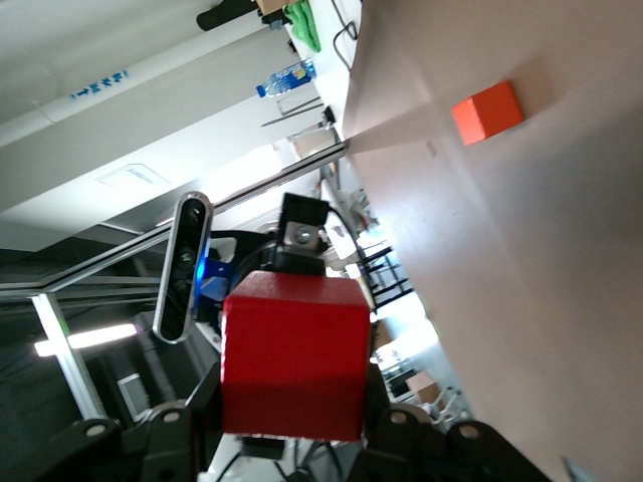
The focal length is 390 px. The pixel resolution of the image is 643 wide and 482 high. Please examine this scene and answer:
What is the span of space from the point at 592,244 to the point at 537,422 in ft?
1.775

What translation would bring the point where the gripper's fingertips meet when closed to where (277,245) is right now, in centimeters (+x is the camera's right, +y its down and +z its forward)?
(-1.9, -5.8, 8.8)

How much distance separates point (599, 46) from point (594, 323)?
1.044 feet

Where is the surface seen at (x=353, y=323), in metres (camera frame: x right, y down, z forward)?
(0.010, 0.028, 0.133)

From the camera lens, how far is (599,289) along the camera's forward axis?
42.7 centimetres

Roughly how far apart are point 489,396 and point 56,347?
139.2 centimetres

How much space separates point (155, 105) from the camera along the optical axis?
8.693ft

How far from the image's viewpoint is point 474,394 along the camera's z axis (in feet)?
3.853

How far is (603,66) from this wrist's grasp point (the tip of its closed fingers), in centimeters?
33.9

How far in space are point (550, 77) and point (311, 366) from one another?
0.373m

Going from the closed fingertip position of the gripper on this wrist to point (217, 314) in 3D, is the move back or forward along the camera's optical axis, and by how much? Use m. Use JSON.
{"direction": "forward", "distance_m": 0.140}

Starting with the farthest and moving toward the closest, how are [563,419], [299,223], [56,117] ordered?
[56,117] > [563,419] > [299,223]

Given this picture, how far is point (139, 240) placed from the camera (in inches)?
52.93

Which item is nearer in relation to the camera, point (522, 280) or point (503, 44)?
point (503, 44)

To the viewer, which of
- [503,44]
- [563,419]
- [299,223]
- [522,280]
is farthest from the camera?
[563,419]

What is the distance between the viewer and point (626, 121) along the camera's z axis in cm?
30.9

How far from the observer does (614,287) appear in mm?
404

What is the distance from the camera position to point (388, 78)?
0.733 m

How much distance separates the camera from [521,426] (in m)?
0.882

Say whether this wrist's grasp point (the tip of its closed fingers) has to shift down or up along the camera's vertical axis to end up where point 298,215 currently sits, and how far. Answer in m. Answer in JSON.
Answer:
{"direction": "up", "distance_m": 0.078}

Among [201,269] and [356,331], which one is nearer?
[356,331]

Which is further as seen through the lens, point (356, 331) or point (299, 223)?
point (299, 223)

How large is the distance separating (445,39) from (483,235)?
30.8 centimetres

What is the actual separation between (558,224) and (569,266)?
0.187 ft

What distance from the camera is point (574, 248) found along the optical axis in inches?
17.22

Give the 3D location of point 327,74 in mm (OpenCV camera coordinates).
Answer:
(9, -510, 1177)

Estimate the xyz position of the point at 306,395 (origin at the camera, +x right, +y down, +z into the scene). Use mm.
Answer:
(-6, 53, 135)
